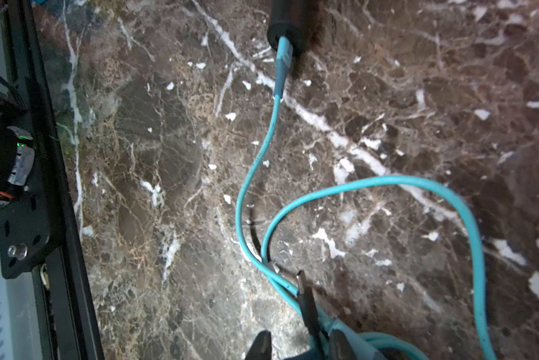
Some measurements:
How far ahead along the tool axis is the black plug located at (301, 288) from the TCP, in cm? 2.1
